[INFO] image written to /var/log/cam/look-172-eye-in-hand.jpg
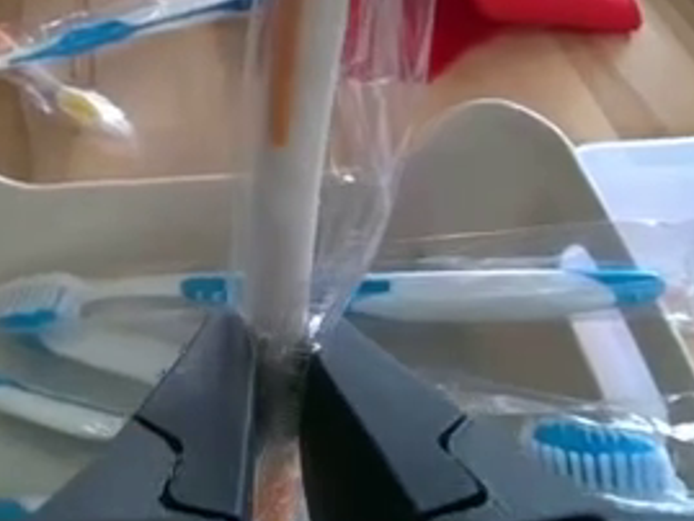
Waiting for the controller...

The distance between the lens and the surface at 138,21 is 13.8 in.
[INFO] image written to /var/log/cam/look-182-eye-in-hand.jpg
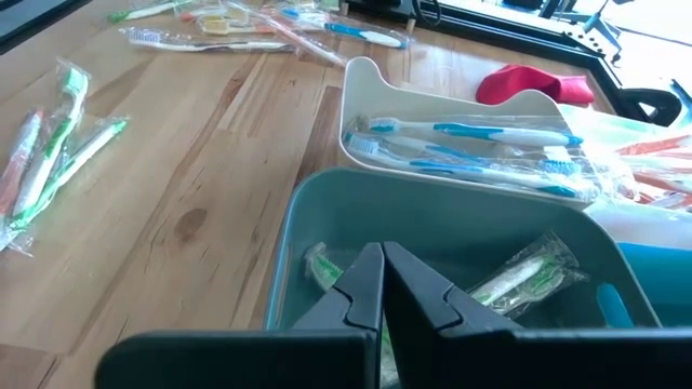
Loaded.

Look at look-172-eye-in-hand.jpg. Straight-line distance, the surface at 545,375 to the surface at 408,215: 2.9 in.
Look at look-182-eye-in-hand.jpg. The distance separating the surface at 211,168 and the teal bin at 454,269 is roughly 8.5 in.
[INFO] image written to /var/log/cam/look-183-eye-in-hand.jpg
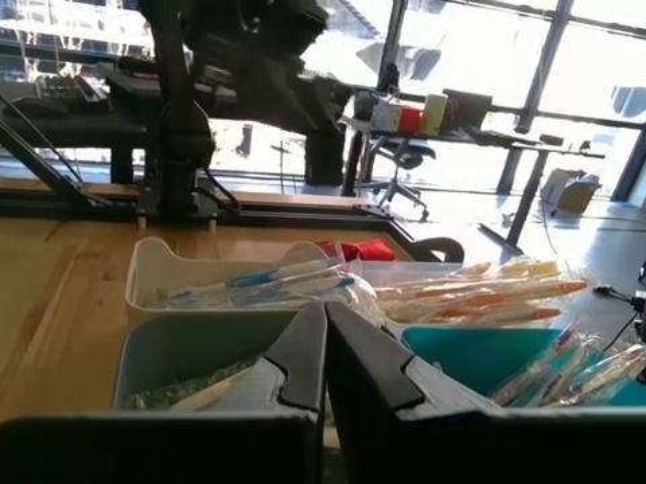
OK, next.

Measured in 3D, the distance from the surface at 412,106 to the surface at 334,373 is 97.9 in.
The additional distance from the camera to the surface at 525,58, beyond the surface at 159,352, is 138.7 in.
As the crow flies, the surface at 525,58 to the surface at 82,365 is 170.1 in.
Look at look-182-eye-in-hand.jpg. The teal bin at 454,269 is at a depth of 10.5 in.
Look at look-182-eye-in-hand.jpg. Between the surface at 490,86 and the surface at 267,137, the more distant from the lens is the surface at 490,86.
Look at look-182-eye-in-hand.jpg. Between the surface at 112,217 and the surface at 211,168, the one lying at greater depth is the surface at 211,168.
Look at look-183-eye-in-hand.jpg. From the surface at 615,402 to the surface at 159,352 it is 14.3 in.
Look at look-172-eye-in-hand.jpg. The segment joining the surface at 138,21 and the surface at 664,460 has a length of 10.7 in.
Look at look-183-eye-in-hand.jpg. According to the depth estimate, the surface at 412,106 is 94.8 in from the camera.
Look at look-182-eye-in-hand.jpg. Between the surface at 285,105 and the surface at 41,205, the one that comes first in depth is the surface at 41,205.
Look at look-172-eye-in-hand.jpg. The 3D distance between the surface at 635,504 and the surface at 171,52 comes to 10.3 in.
